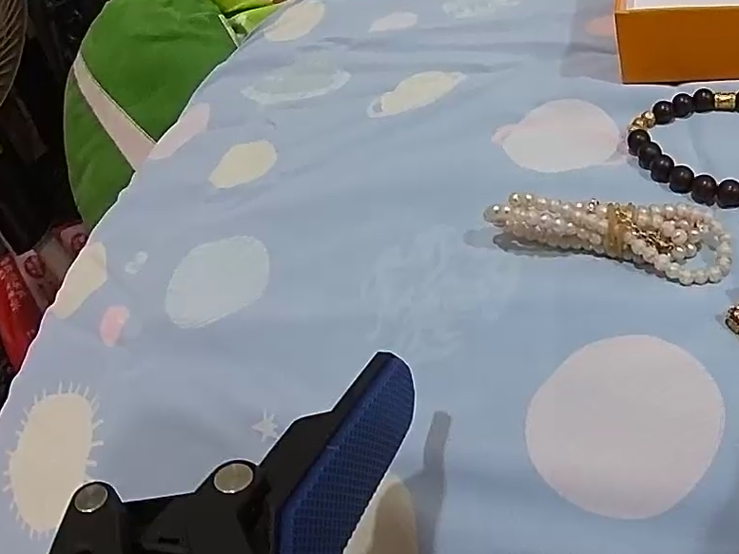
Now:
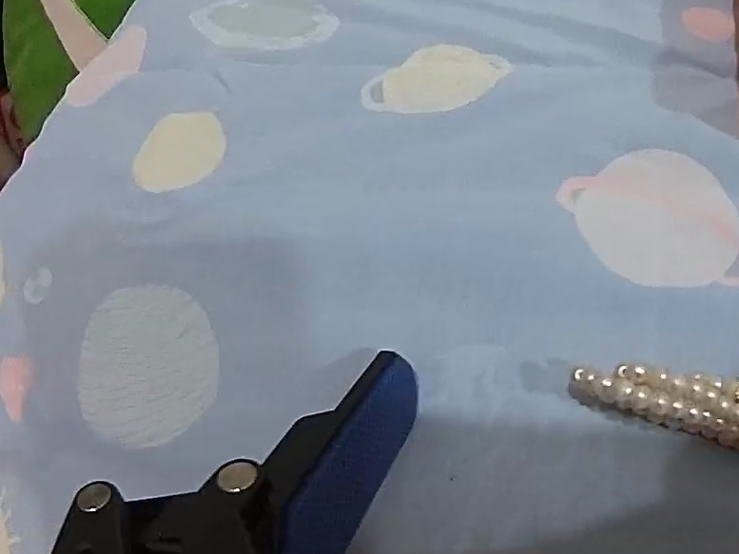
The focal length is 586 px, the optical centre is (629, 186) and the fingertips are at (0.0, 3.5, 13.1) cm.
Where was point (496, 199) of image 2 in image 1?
[453, 147]
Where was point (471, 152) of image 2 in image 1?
[438, 126]
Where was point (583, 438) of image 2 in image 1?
[498, 265]
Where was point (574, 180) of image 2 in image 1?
[504, 127]
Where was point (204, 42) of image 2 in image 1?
[254, 103]
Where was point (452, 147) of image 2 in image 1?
[426, 126]
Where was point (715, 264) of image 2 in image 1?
[599, 156]
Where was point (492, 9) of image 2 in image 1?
[453, 48]
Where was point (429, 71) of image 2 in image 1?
[411, 89]
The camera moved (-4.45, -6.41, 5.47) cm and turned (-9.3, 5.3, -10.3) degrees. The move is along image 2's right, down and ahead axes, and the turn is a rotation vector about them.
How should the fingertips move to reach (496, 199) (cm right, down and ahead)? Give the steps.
Match in image 1: (453, 147)
Lens distortion: small
With the camera's turn undone = (453, 147) rotated by (9.3, -5.3, 10.3) degrees = (405, 9)
Parallax in y = 9 - 199 = -190 px
Pixels from centre = 9 - 186 = -177 px
Depth = (focal length * move down - pixels from centre * move ahead) / parallax = (586 * (-6.41) - (-177) * 5.47) / (-190) = (-3756.26 - (-968.19)) / (-190) = -2788.07 / (-190) = 14.7 cm
Right of the camera = (x - centre x) * depth / focal length = (496 - 629) * 14.7 / 586 = -3.3 cm
Down from the camera = (y - centre y) * depth / focal length = (199 - 186) * 14.7 / 586 = 0.3 cm
From the fingertips = (right, down, depth) - fingertips = (-3.3, 0.3, 14.7) - (0.0, 3.5, 13.1) = (-3.3, -3.2, 1.6) cm
Would closing now pinch that exact spot? no
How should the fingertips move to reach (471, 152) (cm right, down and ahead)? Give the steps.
Match in image 1: (438, 126)
Lens distortion: small
With the camera's turn undone = (438, 126) rotated by (9.3, -5.3, 10.3) degrees = (392, -17)
Parallax in y = -17 - 152 = -169 px
Pixels from centre = -17 - 186 = -203 px
Depth = (focal length * move down - pixels from centre * move ahead) / parallax = (586 * (-6.41) - (-203) * 5.47) / (-169) = (-3756.26 - (-1110.41)) / (-169) = -2645.85 / (-169) = 15.7 cm
Right of the camera ~ -4.4 cm
Down from the camera ~ -0.9 cm
From the fingertips = (right, down, depth) - fingertips = (-4.4, -0.9, 15.7) - (0.0, 3.5, 13.1) = (-4.4, -4.4, 2.6) cm
Would closing now pinch that exact spot? no
